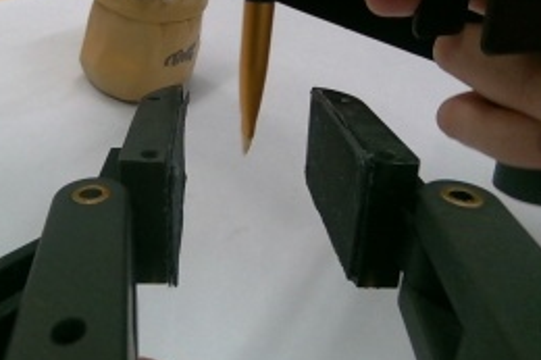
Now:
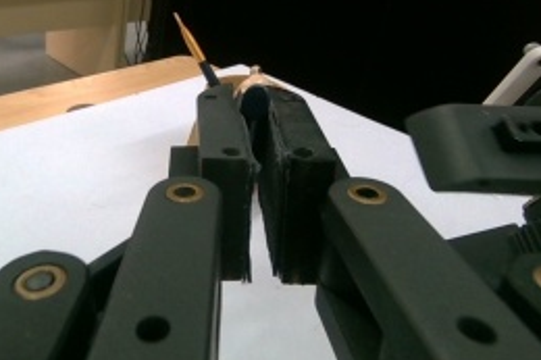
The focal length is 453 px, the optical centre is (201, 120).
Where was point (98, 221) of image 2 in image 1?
out of view
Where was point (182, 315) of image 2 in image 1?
on the gripper
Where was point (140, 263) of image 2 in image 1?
on the gripper
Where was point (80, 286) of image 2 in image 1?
on the gripper
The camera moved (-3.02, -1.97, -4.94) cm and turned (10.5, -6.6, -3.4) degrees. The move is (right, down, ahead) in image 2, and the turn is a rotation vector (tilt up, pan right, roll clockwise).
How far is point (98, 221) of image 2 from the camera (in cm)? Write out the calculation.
Same point in image 1: out of view, so can't triangulate
Depth ≈ 31.3 cm
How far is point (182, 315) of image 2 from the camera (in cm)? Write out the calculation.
Same point in image 1: it moves with the camera, so can't triangulate
Depth ≈ 5.1 cm
